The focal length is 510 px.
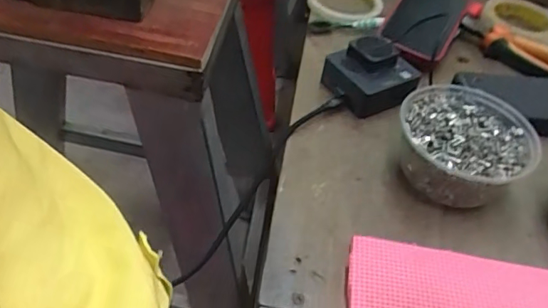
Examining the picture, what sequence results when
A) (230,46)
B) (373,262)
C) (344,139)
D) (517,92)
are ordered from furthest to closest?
(230,46) > (517,92) > (344,139) > (373,262)

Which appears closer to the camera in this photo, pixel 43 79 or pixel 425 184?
pixel 425 184

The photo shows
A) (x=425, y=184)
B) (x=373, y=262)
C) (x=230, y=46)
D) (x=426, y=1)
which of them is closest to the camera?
(x=373, y=262)

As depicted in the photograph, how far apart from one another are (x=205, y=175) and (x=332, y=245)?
0.375 m

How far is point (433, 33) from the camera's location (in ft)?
1.872

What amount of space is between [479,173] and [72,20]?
0.509 meters

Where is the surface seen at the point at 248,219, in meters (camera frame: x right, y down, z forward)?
(-0.060, 0.154, 1.198)

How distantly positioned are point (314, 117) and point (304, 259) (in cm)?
15.7

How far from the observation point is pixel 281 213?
0.412m

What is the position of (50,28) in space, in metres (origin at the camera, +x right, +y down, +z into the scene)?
(-0.270, -0.152, 0.612)

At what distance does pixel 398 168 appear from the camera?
45.4 cm

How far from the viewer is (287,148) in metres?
0.467

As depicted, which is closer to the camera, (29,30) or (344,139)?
(344,139)

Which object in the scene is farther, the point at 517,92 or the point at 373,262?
the point at 517,92

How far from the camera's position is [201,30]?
2.080 feet

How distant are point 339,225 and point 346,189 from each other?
4.0 cm

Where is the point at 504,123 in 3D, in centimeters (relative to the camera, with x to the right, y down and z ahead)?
(20.4, -2.7, 44.9)

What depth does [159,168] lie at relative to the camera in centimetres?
75.2

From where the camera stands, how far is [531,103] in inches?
21.98

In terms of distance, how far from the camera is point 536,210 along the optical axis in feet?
1.428

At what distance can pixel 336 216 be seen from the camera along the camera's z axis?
417mm

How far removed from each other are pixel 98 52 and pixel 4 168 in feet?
1.426

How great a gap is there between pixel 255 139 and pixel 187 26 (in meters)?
0.488
